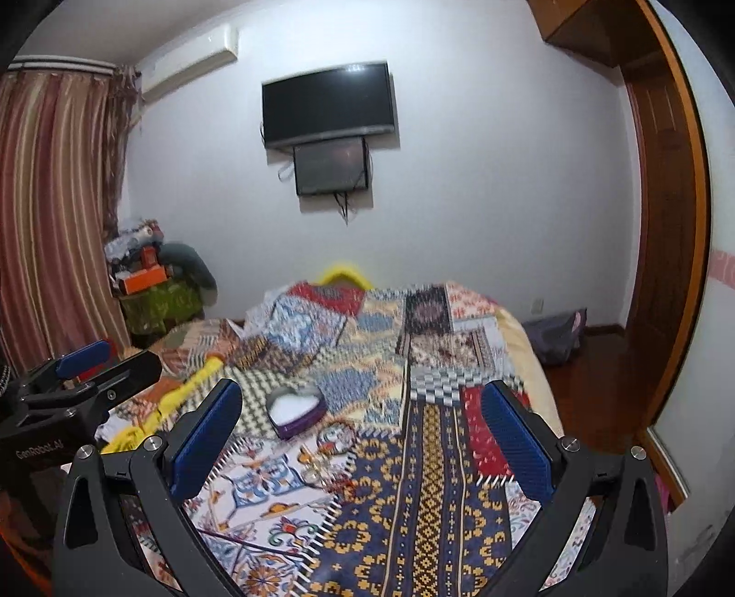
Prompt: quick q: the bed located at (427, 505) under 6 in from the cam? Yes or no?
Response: no

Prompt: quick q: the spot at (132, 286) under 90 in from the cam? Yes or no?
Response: yes

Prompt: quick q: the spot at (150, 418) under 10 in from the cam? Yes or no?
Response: no

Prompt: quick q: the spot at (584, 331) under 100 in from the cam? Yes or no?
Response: yes

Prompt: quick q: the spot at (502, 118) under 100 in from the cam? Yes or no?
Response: yes

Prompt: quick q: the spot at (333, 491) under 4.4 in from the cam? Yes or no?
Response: no

